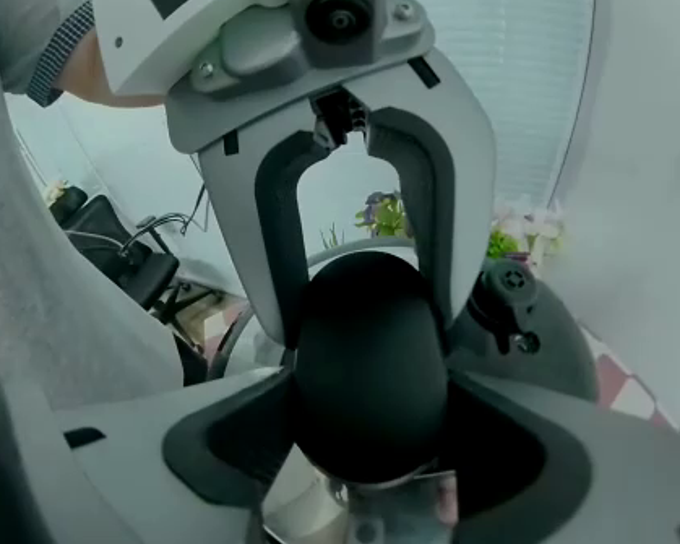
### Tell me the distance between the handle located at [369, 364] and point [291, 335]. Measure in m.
Somewhere around 0.035 m.

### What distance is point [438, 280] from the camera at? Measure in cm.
Depth: 9.1 cm.

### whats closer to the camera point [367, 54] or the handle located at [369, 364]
Point [367, 54] is closer to the camera.

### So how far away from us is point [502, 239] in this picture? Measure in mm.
Depth: 243 mm.

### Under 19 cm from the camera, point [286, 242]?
yep

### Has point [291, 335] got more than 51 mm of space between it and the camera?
yep

